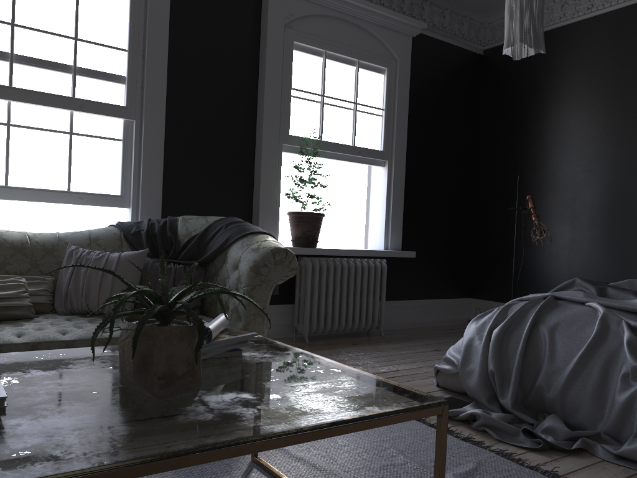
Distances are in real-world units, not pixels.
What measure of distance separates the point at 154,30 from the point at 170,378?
12.8 feet

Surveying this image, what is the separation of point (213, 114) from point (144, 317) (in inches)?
155

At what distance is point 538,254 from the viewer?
637 cm

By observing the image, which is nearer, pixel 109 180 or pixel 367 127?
pixel 109 180

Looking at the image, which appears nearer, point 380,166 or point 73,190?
point 73,190

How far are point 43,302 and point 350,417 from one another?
2.73 metres

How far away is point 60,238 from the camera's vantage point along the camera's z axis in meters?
3.79

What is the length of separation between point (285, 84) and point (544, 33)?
3252 millimetres

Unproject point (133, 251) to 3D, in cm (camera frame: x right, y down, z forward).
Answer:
(-131, 1, 391)

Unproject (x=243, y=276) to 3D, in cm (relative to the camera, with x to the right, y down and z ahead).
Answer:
(-48, 17, 350)

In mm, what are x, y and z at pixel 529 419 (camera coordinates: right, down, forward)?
(1147, 922, 2996)

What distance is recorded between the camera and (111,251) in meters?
3.87

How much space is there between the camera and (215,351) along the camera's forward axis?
6.17 feet

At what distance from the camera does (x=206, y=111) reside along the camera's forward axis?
4.98 meters

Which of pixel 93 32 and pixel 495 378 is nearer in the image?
pixel 495 378

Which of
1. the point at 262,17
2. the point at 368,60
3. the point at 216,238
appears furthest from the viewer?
the point at 368,60

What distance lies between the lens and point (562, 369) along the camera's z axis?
10.0ft

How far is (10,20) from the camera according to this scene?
4.00 meters

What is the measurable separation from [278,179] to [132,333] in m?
3.97

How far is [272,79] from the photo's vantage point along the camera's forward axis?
519 cm

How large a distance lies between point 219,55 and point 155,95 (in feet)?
2.67

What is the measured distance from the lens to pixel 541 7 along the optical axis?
2364 mm

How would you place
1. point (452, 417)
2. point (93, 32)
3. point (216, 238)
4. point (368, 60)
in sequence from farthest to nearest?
point (368, 60), point (93, 32), point (216, 238), point (452, 417)
